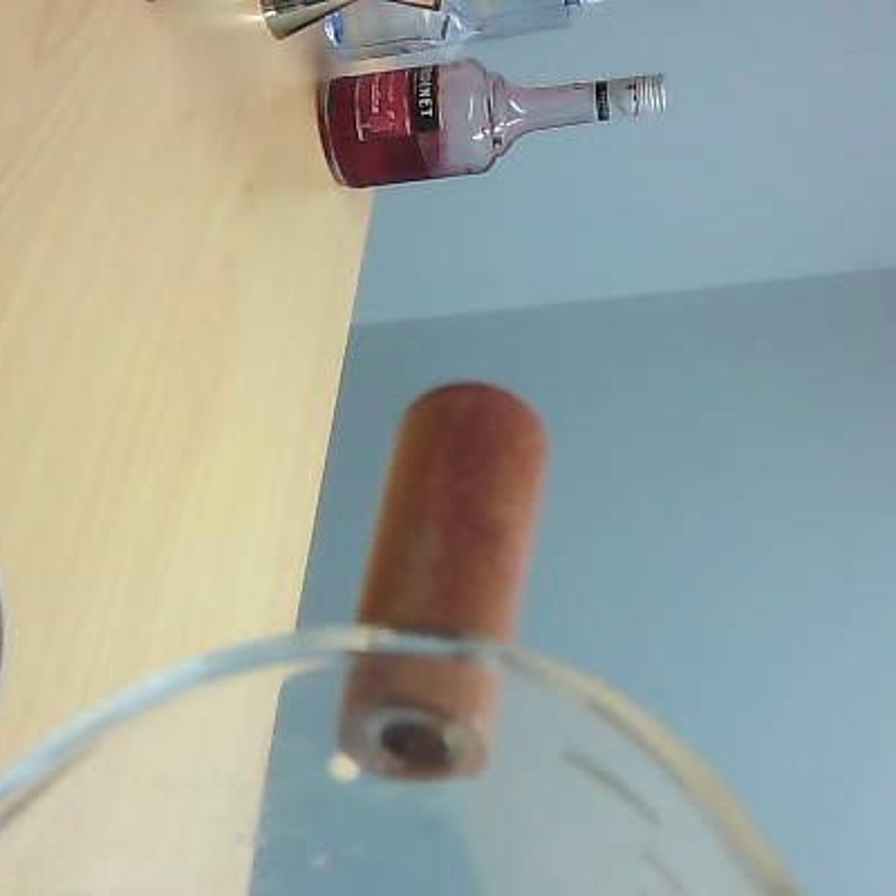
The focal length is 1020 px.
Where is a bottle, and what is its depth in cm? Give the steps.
Location: (399, 124)
Edge pixels: (323, 136), (665, 90)
Span in the image = sqrt((665 - 323)^2 + (136 - 90)^2) = 345 px
Real span: about 27.3 cm
Distance from the camera = focal length * real span / span in the image = 1020 * 27.3 / 345 = 80.7 cm
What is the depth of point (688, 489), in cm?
187.2
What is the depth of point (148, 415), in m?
0.552
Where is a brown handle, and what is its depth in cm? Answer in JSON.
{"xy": [453, 514], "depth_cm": 10.3}
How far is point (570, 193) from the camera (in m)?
1.987
